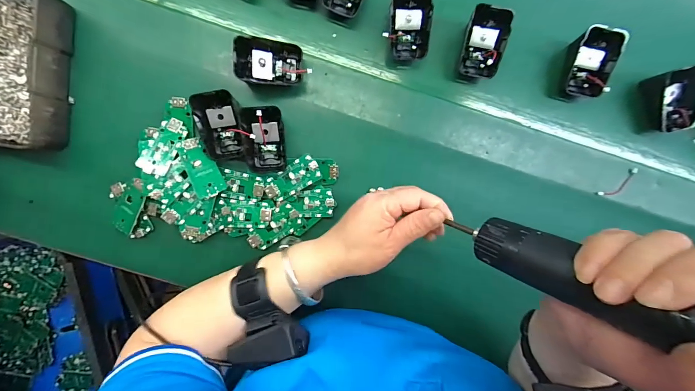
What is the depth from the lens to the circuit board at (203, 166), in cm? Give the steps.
Opposite edges: (186, 139), (215, 196)
Real size parallel to the image plane ≈ 7.0 cm
Size in the image = √((215 − 186)² + (196 − 139)²) = 64 px
Focal length ≈ 320 px
Depth = focal length × real size / size in the image = 320 × 7.0 / 64 = 35.0 cm
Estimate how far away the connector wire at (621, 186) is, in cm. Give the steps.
Opposite edges: (599, 195), (638, 168)
Real size parallel to the image plane ≈ 5.5 cm
Size in the image = √((638 − 599)² + (195 − 168)²) = 47 px
Depth = focal length × real size / size in the image = 320 × 5.5 / 47 = 37.4 cm
